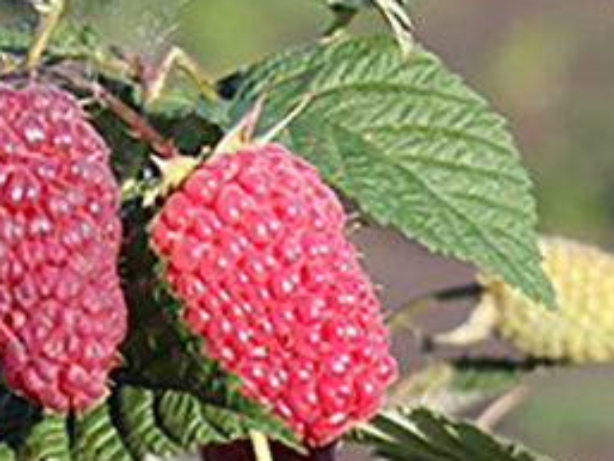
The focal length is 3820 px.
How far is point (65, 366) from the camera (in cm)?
40.7
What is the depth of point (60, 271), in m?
0.404
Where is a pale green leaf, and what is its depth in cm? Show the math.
Pixel: (407, 149)
Opposite edges: (275, 53), (553, 292)
Size in the image = √((553 − 275)² + (292 − 53)²) = 367 px
True size ≈ 4.3 cm
Depth = focal length × true size ÷ size in the image = 3820 × 4.3 ÷ 367 = 44.8 cm
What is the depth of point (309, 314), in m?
0.417
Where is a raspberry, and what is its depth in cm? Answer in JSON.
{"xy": [22, 230], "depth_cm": 40.3}
